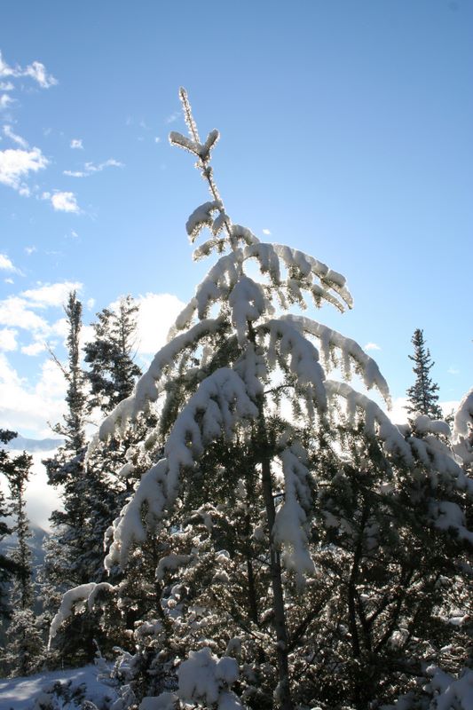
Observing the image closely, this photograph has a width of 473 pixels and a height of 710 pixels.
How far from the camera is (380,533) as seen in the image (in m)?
5.73

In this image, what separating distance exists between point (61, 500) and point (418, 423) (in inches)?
956

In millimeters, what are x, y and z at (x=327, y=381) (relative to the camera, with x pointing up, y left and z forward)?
(-325, -1125, 5742)

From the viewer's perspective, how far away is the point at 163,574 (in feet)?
22.6

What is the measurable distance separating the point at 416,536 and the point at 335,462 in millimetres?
1297

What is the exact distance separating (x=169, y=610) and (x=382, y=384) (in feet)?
16.8

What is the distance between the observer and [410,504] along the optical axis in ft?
19.0

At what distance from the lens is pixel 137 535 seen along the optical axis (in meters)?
4.46

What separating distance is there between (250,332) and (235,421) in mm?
1311

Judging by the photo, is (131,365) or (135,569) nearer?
(135,569)

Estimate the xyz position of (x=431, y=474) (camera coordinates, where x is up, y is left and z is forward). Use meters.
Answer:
(-1.45, -2.37, 5.61)

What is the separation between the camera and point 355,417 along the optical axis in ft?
17.7

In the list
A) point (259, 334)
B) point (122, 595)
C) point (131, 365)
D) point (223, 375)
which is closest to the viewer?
point (223, 375)

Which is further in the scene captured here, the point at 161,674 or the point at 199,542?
the point at 199,542

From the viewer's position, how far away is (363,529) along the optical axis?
571 cm

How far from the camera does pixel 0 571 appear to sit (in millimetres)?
17250

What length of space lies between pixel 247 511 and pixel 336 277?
3.54 metres

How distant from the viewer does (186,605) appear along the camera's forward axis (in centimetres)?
708

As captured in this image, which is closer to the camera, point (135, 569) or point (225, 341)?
point (225, 341)

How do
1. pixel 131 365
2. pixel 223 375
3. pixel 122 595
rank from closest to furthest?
pixel 223 375, pixel 122 595, pixel 131 365

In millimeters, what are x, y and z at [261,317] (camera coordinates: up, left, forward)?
(476, -314, 5836)

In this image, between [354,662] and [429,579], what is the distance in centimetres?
144

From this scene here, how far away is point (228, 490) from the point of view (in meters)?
5.44
